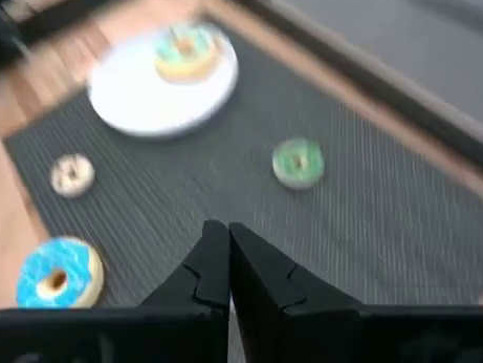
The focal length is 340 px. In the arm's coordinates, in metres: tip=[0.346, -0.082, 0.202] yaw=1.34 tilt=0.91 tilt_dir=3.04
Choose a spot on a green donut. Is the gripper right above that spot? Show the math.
Green donut: pixel (297, 153)
Going straight down, the gripper lands at: (250, 326)
Offset right in the picture ≈ 0.060 m
Offset up in the picture ≈ 0.162 m
Picture right, in the arm's axes = (cos(yaw), sin(yaw)) = (cos(1.34), sin(1.34)) = (0.229, 0.973)
Picture up, in the arm's axes = (-sin(yaw), cos(yaw)) = (-0.973, 0.229)
Move = offset right * picture right + offset up * picture up = 0.060 * (0.229, 0.973) + 0.162 * (-0.973, 0.229) = (-0.144, 0.095) m
Goal = tip + move = (0.346, -0.082) + (-0.144, 0.095) = (0.202, 0.013) m
Length of the move = sqrt((-0.144)^2 + 0.095^2) = 0.173 m
Lined up (within 0.02 m)? 0.173 >= 0.02, so no
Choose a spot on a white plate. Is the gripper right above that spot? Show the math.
White plate: pixel (150, 107)
Going straight down, the gripper lands at: (250, 326)
Offset right in the picture ≈ -0.108 m
Offset up in the picture ≈ 0.259 m
Picture right, in the arm's axes = (cos(yaw), sin(yaw)) = (cos(1.34), sin(1.34)) = (0.229, 0.973)
Picture up, in the arm's axes = (-sin(yaw), cos(yaw)) = (-0.973, 0.229)
Move = offset right * picture right + offset up * picture up = -0.108 * (0.229, 0.973) + 0.259 * (-0.973, 0.229) = (-0.277, -0.046) m
Goal = tip + move = (0.346, -0.082) + (-0.277, -0.046) = (0.069, -0.128) m
Length of the move = sqrt((-0.277)^2 + (-0.046)^2) = 0.281 m
Lined up (within 0.02 m)? 0.281 >= 0.02, so no
